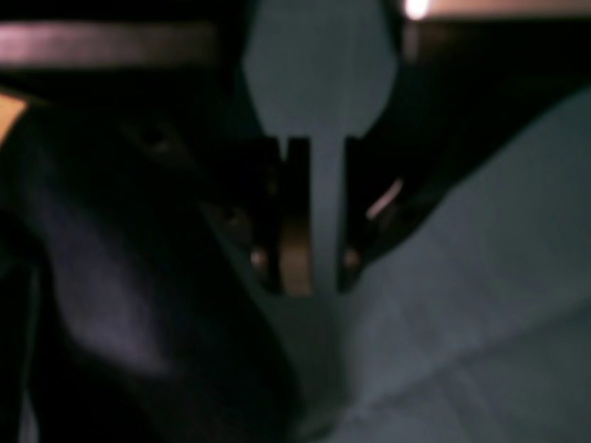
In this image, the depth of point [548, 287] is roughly 138 millimeters.
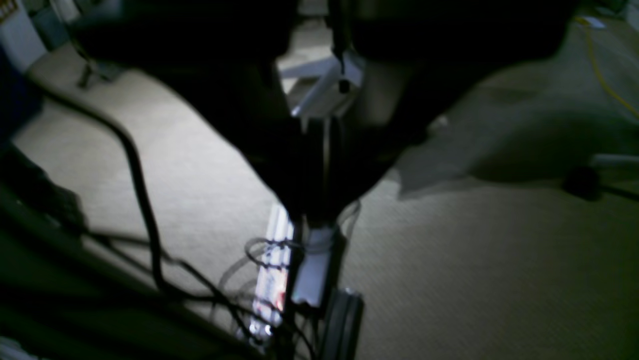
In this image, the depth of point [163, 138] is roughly 1099 millimeters.
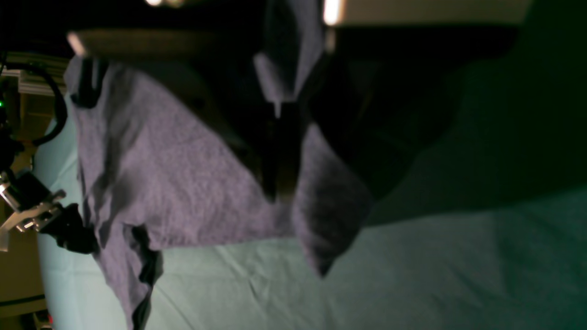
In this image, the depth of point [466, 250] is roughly 123 millimeters.
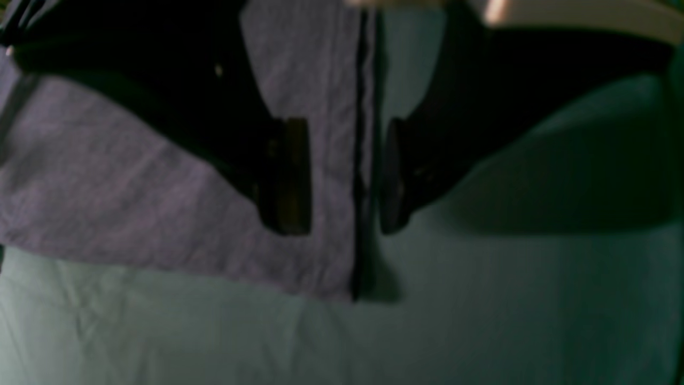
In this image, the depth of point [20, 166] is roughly 293 millimeters.
